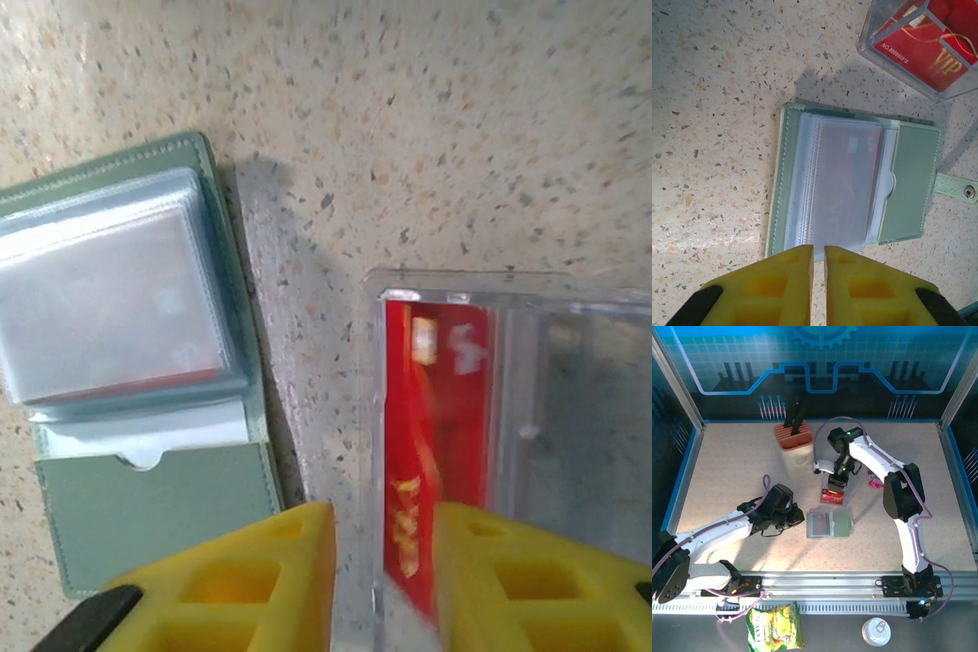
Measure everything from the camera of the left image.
Determine how far the end effector tips are from the red card at (x=436, y=433). Measure in m.

0.035 meters

